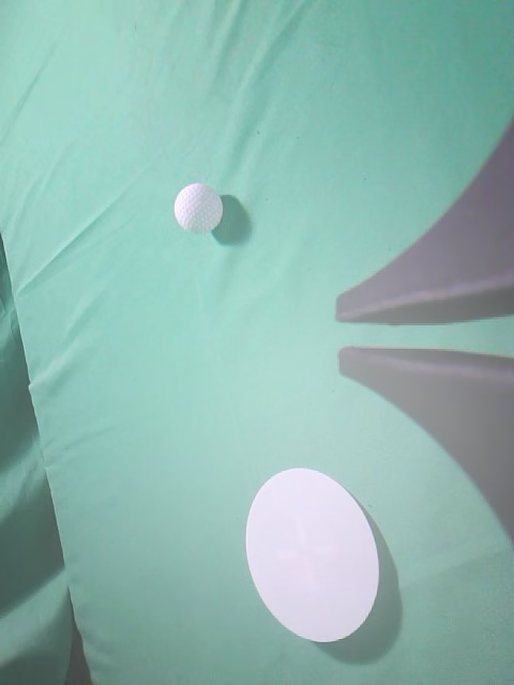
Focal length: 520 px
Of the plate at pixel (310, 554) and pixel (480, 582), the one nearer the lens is pixel (480, 582).
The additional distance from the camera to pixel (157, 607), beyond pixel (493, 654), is 8.9 inches.
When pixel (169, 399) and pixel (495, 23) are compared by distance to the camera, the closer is pixel (495, 23).
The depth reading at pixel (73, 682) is 24.9 inches.
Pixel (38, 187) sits 26.3 inches from the camera.
